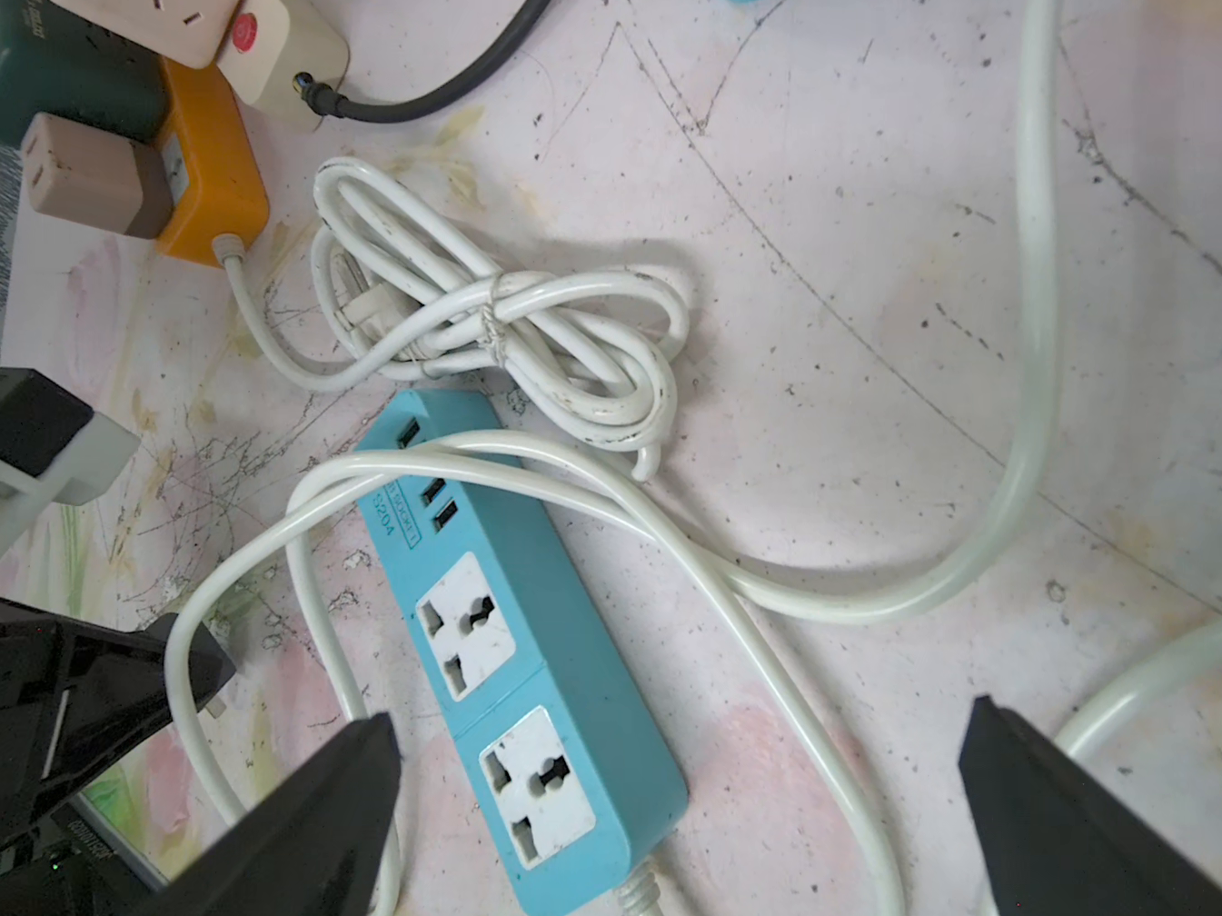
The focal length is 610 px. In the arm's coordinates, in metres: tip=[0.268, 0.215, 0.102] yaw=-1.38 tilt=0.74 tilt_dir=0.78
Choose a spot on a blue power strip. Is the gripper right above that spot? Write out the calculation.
Blue power strip: at (575, 777)
Where the gripper would land: (819, 628)
Offset right in the image ≈ -0.063 m
Offset up in the image ≈ -0.039 m
Image right, in the arm's axes = (cos(yaw), sin(yaw)) = (cos(-1.38), sin(-1.38)) = (0.190, -0.982)
Image up, in the arm's axes = (-sin(yaw), cos(yaw)) = (0.982, 0.190)
Move = offset right × image right + offset up × image up = -0.063 × (0.190, -0.982) + (-0.039) × (0.982, 0.190) = (-0.050, 0.054) m
Target = tip + move = (0.268, 0.215) + (-0.050, 0.054) = (0.218, 0.269) m
Length of the move = √((-0.050)² + 0.054²) = 0.074 m
Lined up (within 0.02 m)? 0.074 ≥ 0.02, so no
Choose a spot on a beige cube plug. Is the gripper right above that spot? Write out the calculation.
Beige cube plug: at (91, 174)
Where the gripper would land: (819, 628)
Offset right in the image ≈ -0.306 m
Offset up in the image ≈ 0.165 m
Image right, in the arm's axes = (cos(yaw), sin(yaw)) = (cos(-1.38), sin(-1.38)) = (0.190, -0.982)
Image up, in the arm's axes = (-sin(yaw), cos(yaw)) = (0.982, 0.190)
Move = offset right × image right + offset up × image up = -0.306 × (0.190, -0.982) + 0.165 × (0.982, 0.190) = (0.104, 0.332) m
Target = tip + move = (0.268, 0.215) + (0.104, 0.332) = (0.372, 0.547) m
Length of the move = √(0.104² + 0.332²) = 0.348 m
Lined up (within 0.02 m)? 0.348 ≥ 0.02, so no
